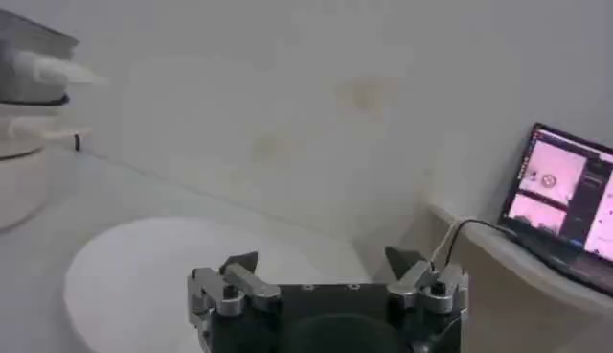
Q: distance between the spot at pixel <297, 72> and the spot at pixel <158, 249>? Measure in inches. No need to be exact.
17
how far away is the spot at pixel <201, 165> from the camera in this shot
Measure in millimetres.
662
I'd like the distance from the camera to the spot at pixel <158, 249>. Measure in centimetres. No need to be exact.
40
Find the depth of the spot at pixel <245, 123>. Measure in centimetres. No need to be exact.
65
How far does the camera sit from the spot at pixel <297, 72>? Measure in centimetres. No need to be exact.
63
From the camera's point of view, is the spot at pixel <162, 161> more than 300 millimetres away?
Yes.
